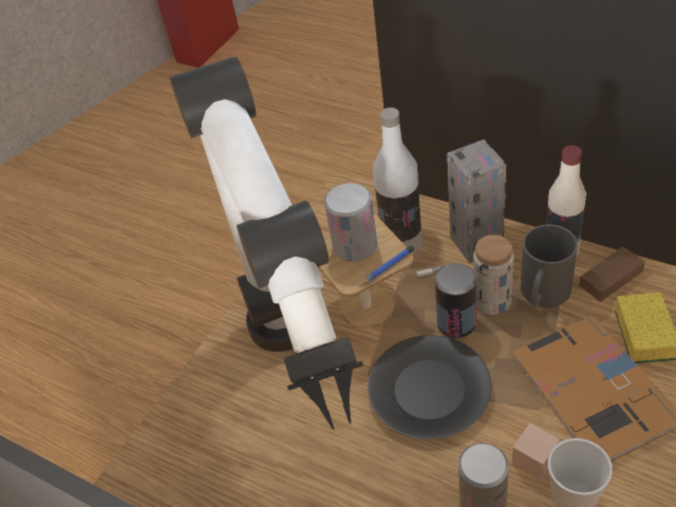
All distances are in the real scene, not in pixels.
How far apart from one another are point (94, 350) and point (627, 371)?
1.750 m

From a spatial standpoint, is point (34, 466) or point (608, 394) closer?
point (34, 466)

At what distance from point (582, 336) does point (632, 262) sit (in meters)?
0.177

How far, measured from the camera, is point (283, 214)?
107.1cm

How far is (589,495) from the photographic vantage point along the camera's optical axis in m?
1.082

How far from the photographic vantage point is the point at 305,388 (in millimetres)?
1043

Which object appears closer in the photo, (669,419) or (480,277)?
(669,419)

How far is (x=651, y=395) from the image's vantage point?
1.255 m

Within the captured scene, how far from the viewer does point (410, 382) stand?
4.381 feet

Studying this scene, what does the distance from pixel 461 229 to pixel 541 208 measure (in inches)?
17.26

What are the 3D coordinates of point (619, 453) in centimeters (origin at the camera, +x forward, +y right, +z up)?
(120.5, 40.8, -29.0)

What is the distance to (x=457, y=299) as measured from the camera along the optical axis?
1309 millimetres

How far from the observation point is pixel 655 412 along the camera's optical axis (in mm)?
1235

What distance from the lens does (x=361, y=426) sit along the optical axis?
129.8cm

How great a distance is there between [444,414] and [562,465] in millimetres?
201

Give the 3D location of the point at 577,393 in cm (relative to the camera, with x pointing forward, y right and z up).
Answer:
(127.3, 36.7, -21.4)

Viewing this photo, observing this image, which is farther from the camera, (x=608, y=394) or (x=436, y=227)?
(x=436, y=227)
